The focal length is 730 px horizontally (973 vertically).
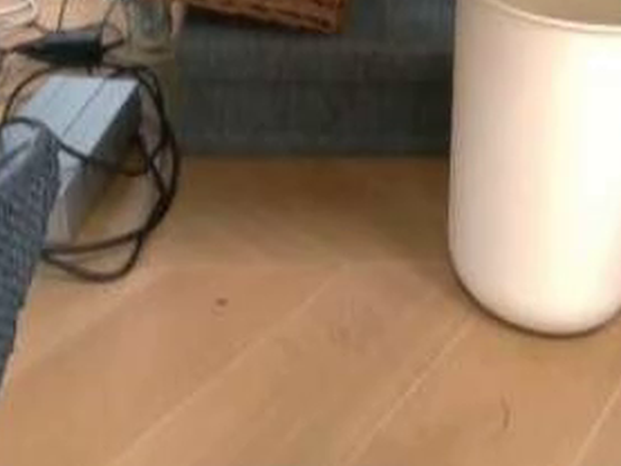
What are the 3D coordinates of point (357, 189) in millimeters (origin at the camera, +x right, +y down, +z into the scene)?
(61, -44, 937)

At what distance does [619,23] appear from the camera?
768 mm

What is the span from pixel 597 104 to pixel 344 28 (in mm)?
448

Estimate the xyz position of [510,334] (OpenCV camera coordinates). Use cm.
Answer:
(20.2, 7.5, 74.5)

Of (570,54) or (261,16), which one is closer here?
(570,54)

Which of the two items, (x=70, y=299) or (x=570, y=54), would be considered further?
(x=70, y=299)

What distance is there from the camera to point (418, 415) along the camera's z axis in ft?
2.18

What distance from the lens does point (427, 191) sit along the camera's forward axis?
3.071 ft

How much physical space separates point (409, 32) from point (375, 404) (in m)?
0.47

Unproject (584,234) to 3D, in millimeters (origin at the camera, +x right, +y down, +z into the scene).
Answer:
(251, -1, 671)

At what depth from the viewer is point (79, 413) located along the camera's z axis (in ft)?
2.14

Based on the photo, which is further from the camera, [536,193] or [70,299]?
[70,299]

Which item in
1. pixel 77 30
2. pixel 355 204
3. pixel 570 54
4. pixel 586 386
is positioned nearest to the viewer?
pixel 570 54

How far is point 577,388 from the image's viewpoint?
27.40 inches

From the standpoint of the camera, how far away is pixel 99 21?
4.352 ft

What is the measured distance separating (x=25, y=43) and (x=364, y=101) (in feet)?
2.04

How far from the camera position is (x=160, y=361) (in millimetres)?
702

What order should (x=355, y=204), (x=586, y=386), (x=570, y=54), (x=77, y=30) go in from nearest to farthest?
(x=570, y=54)
(x=586, y=386)
(x=355, y=204)
(x=77, y=30)

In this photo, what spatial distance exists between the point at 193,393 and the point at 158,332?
82mm

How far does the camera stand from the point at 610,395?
0.69 m

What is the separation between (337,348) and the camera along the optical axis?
724 mm

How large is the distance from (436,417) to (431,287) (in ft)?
0.51

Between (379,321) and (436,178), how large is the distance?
0.26m
